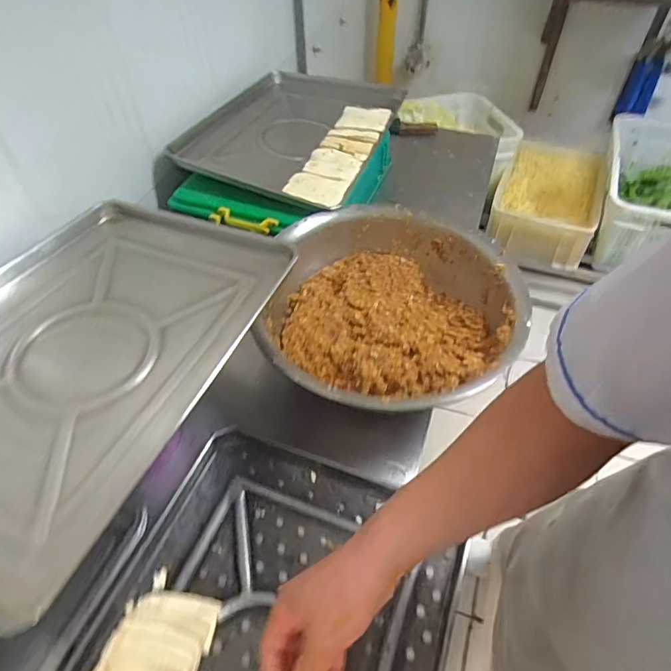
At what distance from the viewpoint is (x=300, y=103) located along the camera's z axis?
1.350 meters

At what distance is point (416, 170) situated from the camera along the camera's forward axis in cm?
128.2

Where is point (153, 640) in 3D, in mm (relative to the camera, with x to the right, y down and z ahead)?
(-221, 369, 612)

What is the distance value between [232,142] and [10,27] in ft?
1.410

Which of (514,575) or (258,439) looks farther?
(258,439)

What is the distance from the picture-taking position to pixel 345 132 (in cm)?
115.8

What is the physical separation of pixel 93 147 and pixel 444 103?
184.2 centimetres

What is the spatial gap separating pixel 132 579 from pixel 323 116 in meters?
1.220

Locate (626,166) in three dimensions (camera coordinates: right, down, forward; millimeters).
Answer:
(1193, -693, 2017)

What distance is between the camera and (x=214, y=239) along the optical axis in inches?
31.68

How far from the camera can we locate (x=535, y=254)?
75.33 inches

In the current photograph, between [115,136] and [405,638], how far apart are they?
1.046 metres

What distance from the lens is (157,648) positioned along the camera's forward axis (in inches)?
23.80

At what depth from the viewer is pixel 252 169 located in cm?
112.1

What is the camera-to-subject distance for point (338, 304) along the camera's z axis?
0.887 m

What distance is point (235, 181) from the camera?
1.005 m

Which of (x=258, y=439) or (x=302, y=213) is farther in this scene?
(x=302, y=213)

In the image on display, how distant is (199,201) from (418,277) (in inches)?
18.92

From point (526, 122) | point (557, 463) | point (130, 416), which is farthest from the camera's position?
point (526, 122)

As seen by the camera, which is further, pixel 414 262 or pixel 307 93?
pixel 307 93

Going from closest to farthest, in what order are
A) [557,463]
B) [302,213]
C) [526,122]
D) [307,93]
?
[557,463] < [302,213] < [307,93] < [526,122]

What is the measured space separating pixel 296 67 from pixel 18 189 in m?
1.162

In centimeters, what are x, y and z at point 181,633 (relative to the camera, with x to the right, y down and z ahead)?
(-19.0, 36.7, 62.4)
